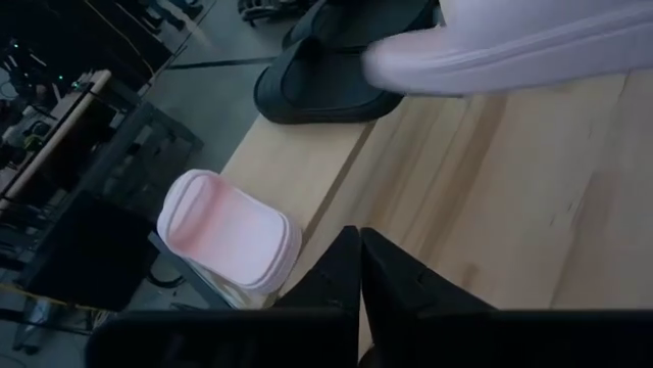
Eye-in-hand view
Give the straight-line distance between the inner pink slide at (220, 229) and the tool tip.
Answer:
0.283 m.
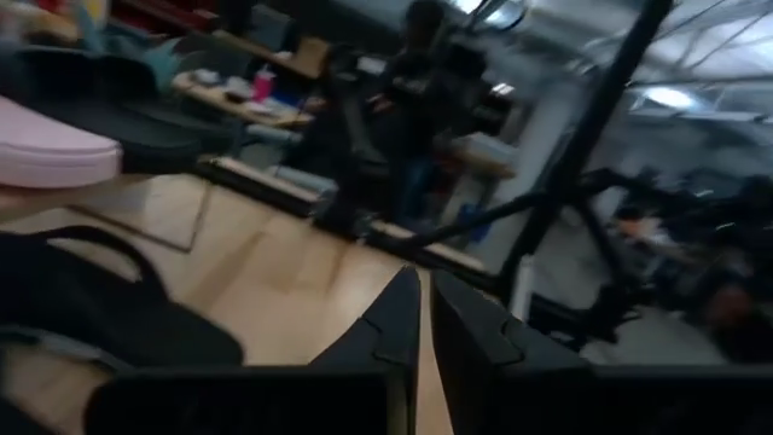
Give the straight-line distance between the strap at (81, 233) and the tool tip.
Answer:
0.431 m.
